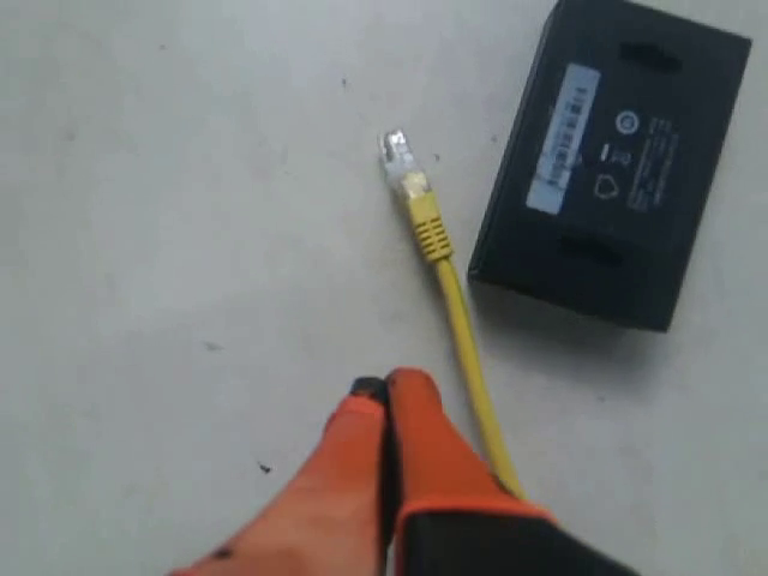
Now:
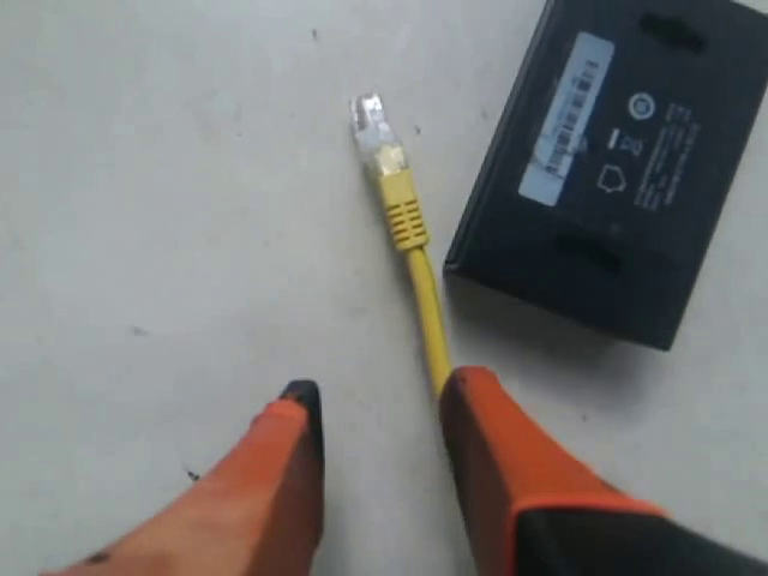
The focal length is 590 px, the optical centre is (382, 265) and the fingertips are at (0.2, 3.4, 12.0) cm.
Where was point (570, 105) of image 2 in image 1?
[565, 126]
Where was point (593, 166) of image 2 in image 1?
[589, 177]
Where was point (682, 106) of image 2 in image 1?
[663, 119]
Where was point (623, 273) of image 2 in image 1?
[622, 267]
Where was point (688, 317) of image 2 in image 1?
[684, 303]
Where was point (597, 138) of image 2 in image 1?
[590, 153]
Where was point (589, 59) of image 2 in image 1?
[579, 86]
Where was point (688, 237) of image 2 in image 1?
[676, 231]
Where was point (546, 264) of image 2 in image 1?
[554, 264]
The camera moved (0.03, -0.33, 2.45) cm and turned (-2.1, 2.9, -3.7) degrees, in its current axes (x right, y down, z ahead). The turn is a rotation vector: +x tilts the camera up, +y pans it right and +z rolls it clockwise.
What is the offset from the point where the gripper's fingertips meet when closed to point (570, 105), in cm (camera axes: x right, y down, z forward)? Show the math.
Match in image 1: (565, 126)
Lens distortion: small
Without the rotation = (565, 126) rotated by (2.1, -2.9, 3.7) degrees = (543, 116)
Shift in x = 543 - 570 = -27 px
Pixels from centre = 543 - 382 = 161 px
Depth = (focal length · move right - pixels from centre · move ahead) / shift = (590 · 0.03 - 161 · 2.45) / (-27) = (17.7 - 394.45) / (-27) = -376.75 / (-27) = 14.0 cm
Right of the camera = (x - centre x) · depth / focal length = (570 - 382) · 14.0 / 590 = 4.5 cm
Down from the camera = (y - centre y) · depth / focal length = (105 - 265) · 14.0 / 590 = -3.8 cm
From the fingertips = (right, down, depth) - fingertips = (4.5, -3.8, 14.0) - (0.2, 3.4, 12.0) = (4.3, -7.2, 2.0) cm
Between the fingers? no
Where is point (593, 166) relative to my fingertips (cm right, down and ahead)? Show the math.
Match in image 1: (589, 177)
Lens distortion: small
Without the rotation = (589, 177) rotated by (2.1, -2.9, 3.7) degrees = (563, 169)
Shift in x = 563 - 593 = -30 px
Pixels from centre = 563 - 382 = 181 px
Depth = (focal length · move right - pixels from centre · move ahead) / shift = (590 · 0.03 - 181 · 2.45) / (-30) = (17.7 - 443.45) / (-30) = -425.75 / (-30) = 14.2 cm
Right of the camera = (x - centre x) · depth / focal length = (593 - 382) · 14.2 / 590 = 5.1 cm
Down from the camera = (y - centre y) · depth / focal length = (166 - 265) · 14.2 / 590 = -2.4 cm
From the fingertips = (right, down, depth) - fingertips = (5.1, -2.4, 14.2) - (0.2, 3.4, 12.0) = (4.9, -5.8, 2.2) cm
Between the fingers? no
